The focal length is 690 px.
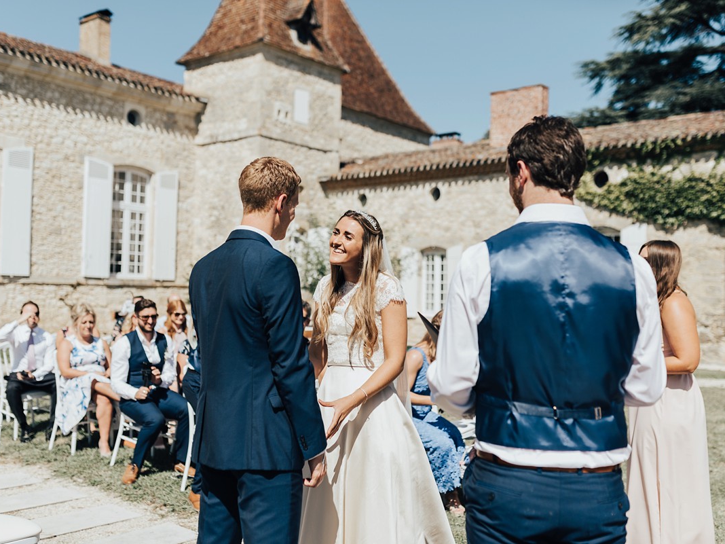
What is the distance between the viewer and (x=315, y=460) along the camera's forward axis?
99.6 inches

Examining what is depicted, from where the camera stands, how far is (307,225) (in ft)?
64.8

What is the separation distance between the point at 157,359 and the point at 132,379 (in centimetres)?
30

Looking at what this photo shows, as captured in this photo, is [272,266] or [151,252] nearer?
[272,266]

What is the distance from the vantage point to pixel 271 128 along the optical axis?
60.7 feet

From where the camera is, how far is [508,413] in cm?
190

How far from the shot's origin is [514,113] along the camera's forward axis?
60.0ft

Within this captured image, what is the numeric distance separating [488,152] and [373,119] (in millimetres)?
7432

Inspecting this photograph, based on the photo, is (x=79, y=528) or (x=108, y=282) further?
(x=108, y=282)

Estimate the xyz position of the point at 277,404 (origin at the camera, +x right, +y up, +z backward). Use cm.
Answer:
(-30, -46, -242)

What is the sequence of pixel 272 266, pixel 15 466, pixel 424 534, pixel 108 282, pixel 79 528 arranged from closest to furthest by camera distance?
pixel 272 266 < pixel 424 534 < pixel 79 528 < pixel 15 466 < pixel 108 282

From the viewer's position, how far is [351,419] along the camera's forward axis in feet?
10.4

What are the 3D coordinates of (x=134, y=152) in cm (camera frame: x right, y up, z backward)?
(-584, 306, -1776)

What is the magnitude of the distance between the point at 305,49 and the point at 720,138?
11.0 metres

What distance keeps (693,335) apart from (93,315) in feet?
18.2

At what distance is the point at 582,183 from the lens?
16.1 m

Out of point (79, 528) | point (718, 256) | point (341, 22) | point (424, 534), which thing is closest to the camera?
point (424, 534)

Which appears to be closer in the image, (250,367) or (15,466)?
(250,367)

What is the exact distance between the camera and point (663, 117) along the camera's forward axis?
24.3 m

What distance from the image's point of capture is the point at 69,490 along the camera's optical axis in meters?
5.14

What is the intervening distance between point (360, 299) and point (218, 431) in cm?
104

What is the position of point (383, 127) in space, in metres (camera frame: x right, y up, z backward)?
(0.73, 5.11, -24.42)

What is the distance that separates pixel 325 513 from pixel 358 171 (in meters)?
16.7
